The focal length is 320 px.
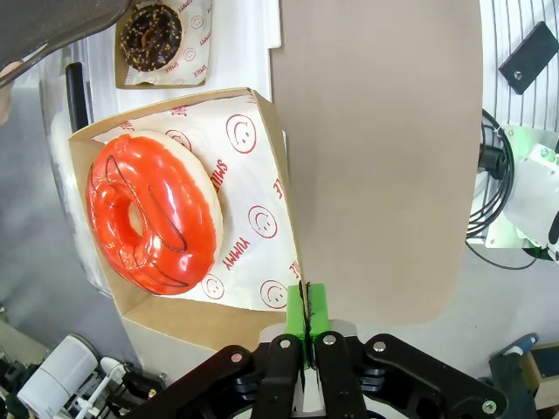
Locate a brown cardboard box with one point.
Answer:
(275, 187)

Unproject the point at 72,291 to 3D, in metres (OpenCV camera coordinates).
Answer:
(-1.583, 0.601, 2.034)

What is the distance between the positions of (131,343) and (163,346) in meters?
0.335

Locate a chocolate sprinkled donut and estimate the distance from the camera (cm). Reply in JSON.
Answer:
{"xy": [150, 33], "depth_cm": 33.6}

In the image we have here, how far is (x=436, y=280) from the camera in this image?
42.8cm

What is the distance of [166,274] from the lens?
5.79 inches

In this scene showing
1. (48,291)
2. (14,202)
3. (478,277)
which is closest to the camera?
(478,277)

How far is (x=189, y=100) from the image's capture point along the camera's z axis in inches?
5.40

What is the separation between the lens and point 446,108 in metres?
0.336

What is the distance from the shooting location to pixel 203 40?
0.347m

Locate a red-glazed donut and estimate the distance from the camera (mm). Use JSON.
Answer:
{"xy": [158, 223], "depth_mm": 136}

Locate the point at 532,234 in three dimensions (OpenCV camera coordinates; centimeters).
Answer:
(41.8, 3.5, 40.1)

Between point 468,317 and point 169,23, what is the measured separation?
1.379 meters

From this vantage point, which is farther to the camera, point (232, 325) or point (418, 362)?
point (232, 325)

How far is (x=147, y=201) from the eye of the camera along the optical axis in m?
0.135

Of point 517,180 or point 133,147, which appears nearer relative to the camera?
point 133,147

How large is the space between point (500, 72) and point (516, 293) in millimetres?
1008

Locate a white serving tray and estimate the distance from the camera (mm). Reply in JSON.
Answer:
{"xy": [272, 26], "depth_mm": 316}

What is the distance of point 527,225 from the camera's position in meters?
0.409

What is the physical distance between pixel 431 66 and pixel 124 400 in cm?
289.8

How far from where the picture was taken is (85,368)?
2.166 meters
